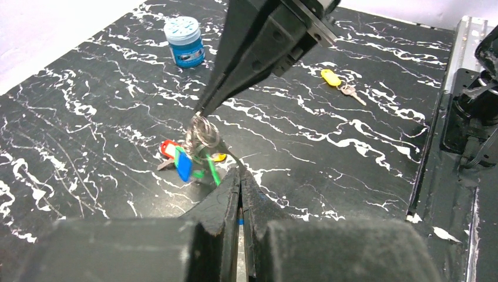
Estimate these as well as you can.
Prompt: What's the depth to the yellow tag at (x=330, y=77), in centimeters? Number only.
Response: 46.0

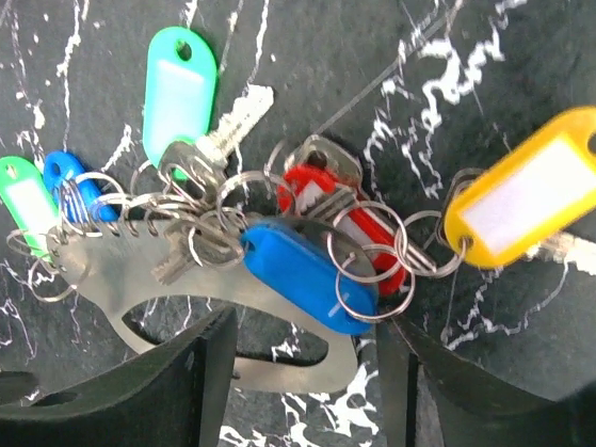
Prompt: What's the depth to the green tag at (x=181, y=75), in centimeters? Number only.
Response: 13.9

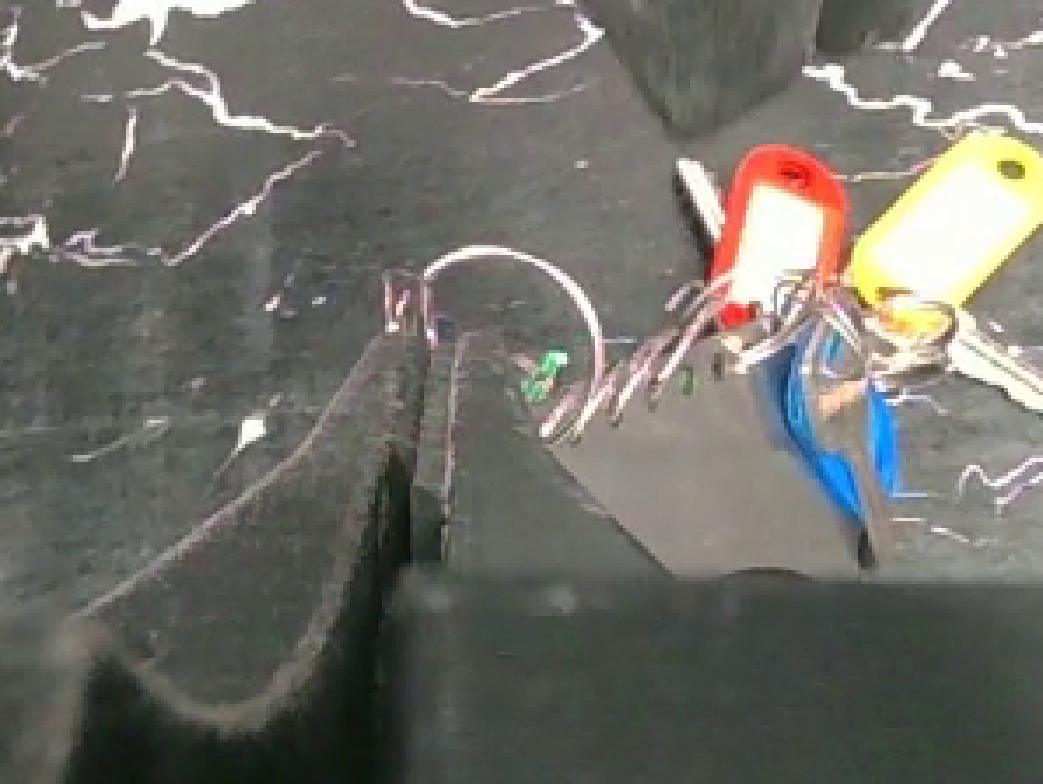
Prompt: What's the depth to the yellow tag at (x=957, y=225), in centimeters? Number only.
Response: 28.9

